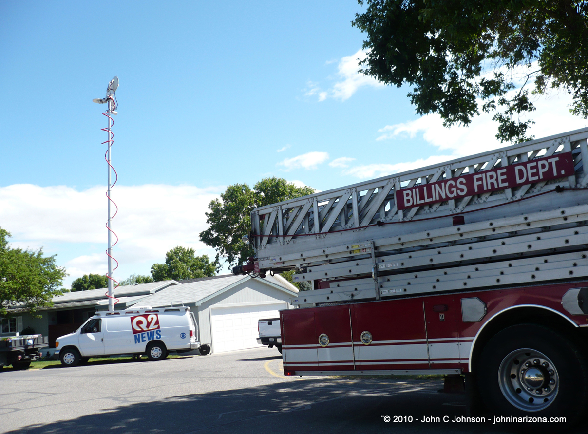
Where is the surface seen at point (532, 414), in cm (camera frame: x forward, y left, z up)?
(562, -266, -220)

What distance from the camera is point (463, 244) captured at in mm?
6473

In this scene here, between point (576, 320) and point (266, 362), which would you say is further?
point (266, 362)

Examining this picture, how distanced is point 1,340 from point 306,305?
1788cm

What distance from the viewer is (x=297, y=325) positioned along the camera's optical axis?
7762 mm

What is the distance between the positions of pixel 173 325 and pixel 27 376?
5.80 metres

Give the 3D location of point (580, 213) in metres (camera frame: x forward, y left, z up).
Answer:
(5.57, -3.17, 0.04)

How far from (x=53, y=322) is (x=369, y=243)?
29957 mm

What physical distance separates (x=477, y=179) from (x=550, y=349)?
7.36ft

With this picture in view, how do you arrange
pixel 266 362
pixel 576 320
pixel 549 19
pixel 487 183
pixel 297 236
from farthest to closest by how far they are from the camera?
pixel 266 362 → pixel 549 19 → pixel 297 236 → pixel 487 183 → pixel 576 320

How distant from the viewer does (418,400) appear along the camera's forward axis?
27.8 feet

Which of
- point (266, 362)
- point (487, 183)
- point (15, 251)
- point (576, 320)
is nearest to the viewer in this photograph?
point (576, 320)

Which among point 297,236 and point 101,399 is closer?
point 297,236

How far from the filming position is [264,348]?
87.8ft

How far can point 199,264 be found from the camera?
7775 centimetres

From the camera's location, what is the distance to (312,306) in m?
7.89

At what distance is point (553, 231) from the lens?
230 inches

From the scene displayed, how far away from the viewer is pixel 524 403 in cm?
576

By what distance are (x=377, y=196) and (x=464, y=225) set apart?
1.49 m

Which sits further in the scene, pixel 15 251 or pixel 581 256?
pixel 15 251

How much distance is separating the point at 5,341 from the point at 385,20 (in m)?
19.2

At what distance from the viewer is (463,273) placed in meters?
6.39

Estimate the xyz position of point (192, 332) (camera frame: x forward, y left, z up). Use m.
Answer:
(21.62, 4.36, -4.97)
